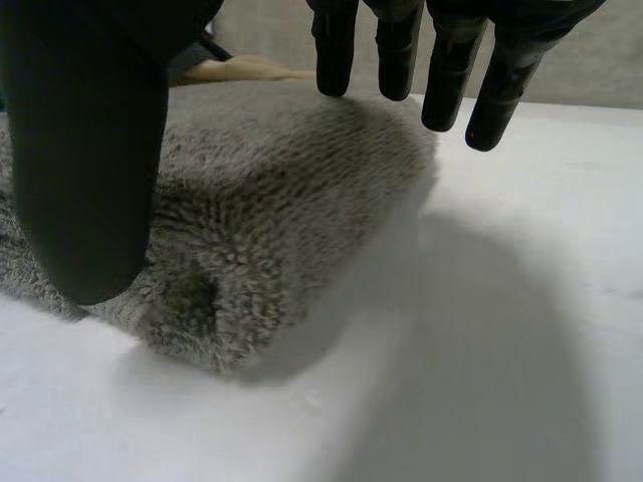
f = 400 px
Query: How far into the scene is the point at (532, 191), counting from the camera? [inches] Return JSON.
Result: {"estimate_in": 9}
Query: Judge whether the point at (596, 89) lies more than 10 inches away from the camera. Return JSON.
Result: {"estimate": true}
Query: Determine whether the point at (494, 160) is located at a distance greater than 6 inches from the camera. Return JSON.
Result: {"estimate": true}
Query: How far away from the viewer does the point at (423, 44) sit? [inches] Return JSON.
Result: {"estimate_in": 25}
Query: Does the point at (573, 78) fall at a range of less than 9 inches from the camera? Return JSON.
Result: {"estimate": false}
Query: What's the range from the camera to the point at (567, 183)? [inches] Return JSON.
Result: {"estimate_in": 9}
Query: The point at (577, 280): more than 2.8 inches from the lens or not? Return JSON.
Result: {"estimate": true}
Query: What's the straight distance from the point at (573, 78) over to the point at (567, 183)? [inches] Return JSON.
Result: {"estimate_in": 16}
